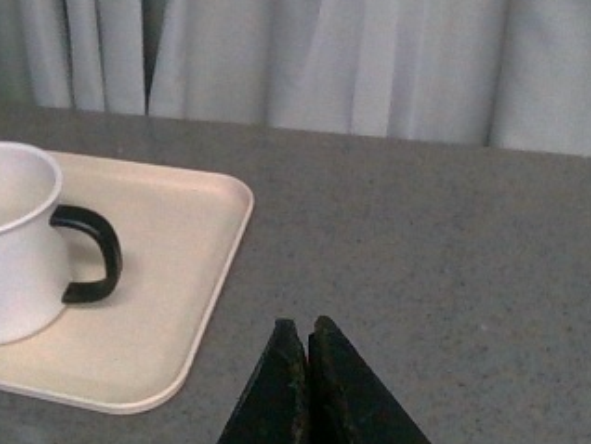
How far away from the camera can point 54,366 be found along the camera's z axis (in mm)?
413

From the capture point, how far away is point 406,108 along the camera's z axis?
62.7 centimetres

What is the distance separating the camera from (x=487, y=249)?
0.516 metres

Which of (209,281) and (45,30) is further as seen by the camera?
(45,30)

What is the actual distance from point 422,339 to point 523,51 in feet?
0.851

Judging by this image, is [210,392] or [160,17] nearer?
[210,392]

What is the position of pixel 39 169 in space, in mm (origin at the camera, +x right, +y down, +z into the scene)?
(-153, -31, 432)

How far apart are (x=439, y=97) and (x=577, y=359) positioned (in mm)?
271

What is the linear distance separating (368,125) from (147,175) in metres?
0.195

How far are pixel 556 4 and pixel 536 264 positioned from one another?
0.630 ft

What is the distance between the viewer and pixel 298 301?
0.466 m

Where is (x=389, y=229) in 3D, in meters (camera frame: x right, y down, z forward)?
(0.066, 0.005, 0.533)

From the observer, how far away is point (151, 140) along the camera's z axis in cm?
62.8

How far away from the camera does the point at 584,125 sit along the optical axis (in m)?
0.600

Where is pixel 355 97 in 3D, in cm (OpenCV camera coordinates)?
(5.0, -10.4, 61.7)

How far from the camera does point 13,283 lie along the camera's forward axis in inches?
15.66

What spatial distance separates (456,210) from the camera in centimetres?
55.3

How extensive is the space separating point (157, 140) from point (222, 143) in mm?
56

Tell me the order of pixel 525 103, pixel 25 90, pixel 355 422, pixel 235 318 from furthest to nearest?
pixel 25 90
pixel 525 103
pixel 235 318
pixel 355 422

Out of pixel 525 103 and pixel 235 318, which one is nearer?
pixel 235 318

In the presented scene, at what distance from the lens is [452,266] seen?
0.500 m

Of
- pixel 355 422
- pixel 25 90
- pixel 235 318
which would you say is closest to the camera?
pixel 355 422

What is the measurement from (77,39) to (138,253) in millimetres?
237
